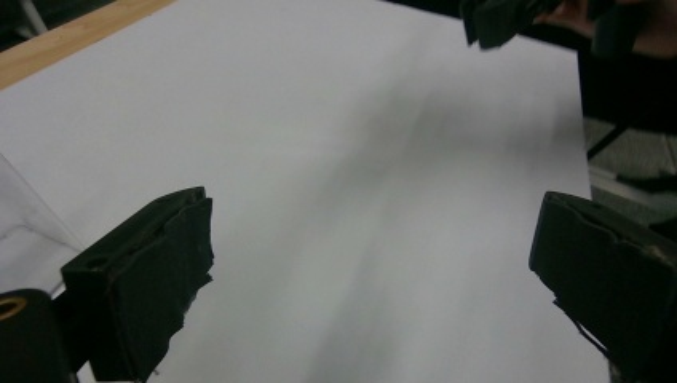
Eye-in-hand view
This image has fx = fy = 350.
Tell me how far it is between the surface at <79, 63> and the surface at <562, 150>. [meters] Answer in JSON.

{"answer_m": 0.476}

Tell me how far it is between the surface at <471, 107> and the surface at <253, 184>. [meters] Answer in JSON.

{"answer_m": 0.238}

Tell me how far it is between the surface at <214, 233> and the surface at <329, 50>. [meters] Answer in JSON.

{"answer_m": 0.267}

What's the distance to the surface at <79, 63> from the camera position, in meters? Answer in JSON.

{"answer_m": 0.337}

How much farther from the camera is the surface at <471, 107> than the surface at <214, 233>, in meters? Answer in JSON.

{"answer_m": 0.126}

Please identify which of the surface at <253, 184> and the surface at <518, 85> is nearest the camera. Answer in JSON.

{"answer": "surface at <253, 184>"}

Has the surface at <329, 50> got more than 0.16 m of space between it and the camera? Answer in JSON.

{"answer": true}

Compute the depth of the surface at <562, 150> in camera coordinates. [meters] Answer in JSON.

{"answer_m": 0.326}

